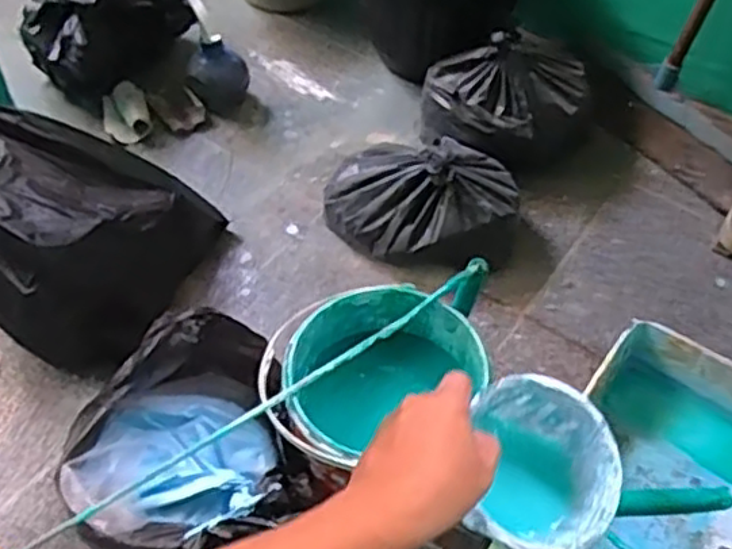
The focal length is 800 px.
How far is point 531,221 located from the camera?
3.468 ft

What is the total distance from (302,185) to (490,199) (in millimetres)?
274

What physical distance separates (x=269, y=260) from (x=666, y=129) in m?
0.62

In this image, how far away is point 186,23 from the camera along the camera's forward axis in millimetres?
1093

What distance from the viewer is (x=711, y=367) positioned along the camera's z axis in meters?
0.84

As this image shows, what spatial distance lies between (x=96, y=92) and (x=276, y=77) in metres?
0.26

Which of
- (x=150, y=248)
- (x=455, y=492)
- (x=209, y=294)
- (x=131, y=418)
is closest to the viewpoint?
(x=455, y=492)

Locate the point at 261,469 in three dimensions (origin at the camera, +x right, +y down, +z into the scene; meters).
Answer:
(-0.095, 0.181, 0.755)

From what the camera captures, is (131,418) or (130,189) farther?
(130,189)

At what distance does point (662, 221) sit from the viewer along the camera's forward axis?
1.07 m

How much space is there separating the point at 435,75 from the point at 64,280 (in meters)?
0.55

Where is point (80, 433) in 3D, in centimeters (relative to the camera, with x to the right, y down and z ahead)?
(-24.5, 13.7, 72.0)

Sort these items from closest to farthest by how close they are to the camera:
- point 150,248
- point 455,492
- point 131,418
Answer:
point 455,492, point 131,418, point 150,248

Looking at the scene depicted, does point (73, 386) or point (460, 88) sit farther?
point (460, 88)

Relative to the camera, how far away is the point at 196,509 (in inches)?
28.07

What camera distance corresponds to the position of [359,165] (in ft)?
3.42

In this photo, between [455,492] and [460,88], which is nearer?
[455,492]

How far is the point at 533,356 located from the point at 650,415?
0.14 meters

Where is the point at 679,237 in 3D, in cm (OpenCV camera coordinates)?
(42.3, -5.0, 105.2)

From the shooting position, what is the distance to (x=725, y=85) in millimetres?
1159

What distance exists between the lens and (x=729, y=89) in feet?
3.79

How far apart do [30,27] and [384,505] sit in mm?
960

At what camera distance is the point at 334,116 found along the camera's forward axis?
3.897 feet
